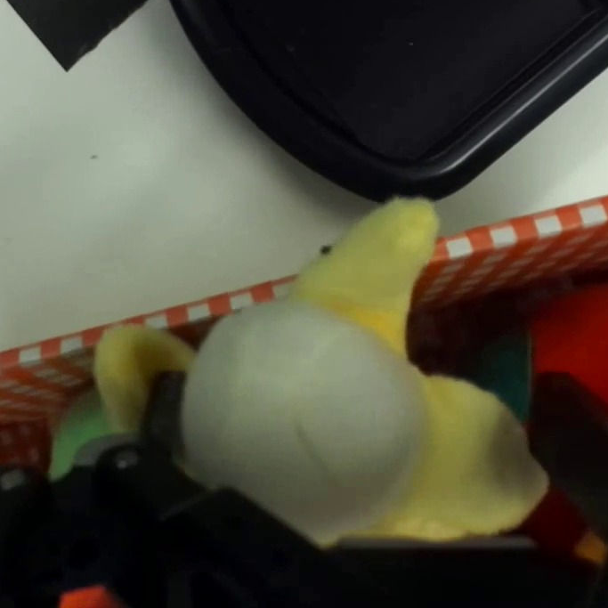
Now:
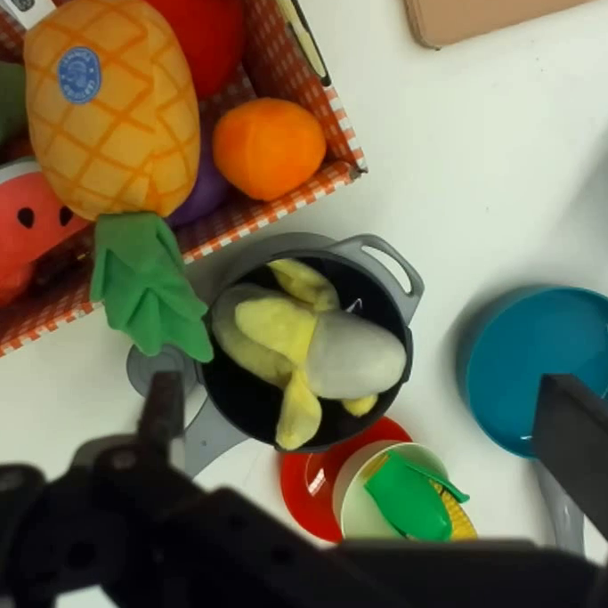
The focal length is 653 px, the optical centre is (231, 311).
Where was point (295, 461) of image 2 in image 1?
out of view
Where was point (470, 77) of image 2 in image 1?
out of view
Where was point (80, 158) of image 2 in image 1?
out of view
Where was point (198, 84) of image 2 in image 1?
out of view
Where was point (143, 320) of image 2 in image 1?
out of view
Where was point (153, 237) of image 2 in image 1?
out of view
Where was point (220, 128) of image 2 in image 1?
out of view
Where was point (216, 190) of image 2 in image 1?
out of view
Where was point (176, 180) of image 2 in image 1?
out of view
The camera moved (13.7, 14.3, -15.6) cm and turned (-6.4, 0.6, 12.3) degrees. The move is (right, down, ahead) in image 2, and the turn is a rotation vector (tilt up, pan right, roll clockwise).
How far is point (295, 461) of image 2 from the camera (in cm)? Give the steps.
Same point in image 1: out of view, so can't triangulate
Estimated depth ≈ 45.3 cm
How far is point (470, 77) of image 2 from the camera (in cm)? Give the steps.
Same point in image 1: out of view, so can't triangulate
Estimated depth ≈ 41.3 cm
